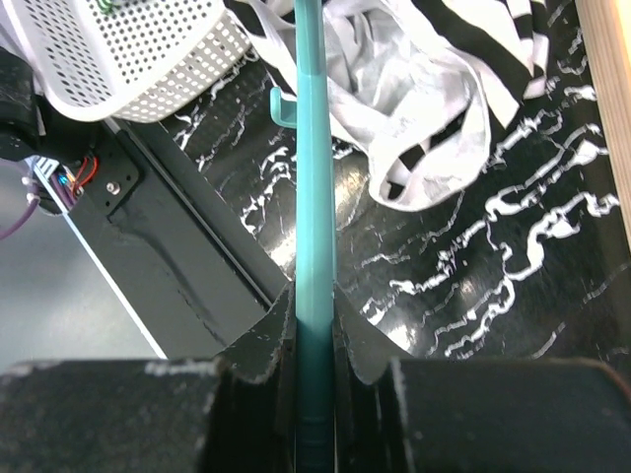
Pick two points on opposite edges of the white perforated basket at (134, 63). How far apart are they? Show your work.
True span: about 20.0 cm
Edge pixels: (30, 61), (236, 61)
Span in the image = 236 - 30 = 206 px
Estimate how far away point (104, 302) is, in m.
0.437
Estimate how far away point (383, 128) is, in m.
0.307
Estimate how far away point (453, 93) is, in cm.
29.0
